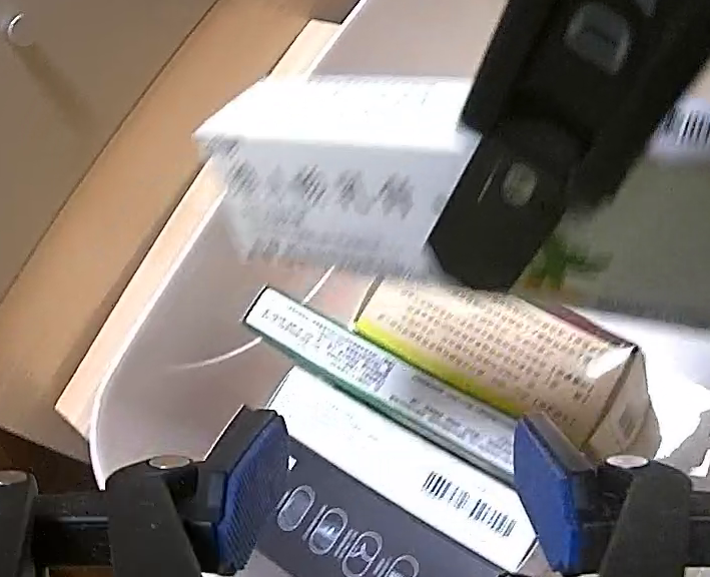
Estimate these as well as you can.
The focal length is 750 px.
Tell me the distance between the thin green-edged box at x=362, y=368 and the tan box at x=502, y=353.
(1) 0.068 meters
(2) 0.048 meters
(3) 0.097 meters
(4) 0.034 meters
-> (2) 0.048 meters
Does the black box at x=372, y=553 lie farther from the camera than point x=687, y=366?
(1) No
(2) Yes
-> (1) No
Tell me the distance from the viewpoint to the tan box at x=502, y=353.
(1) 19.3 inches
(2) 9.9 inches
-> (2) 9.9 inches
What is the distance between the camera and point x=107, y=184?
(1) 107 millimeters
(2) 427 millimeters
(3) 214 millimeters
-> (2) 427 millimeters
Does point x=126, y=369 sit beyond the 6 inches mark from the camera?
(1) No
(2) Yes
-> (2) Yes
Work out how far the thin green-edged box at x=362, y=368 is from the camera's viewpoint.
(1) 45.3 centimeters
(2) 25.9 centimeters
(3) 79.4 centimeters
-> (2) 25.9 centimeters
